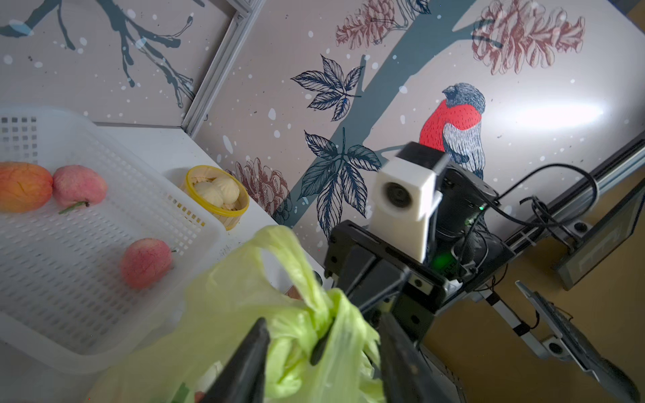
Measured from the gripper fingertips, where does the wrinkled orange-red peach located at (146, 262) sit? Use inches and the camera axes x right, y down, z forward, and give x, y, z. [-10.3, 1.6, 9.6]
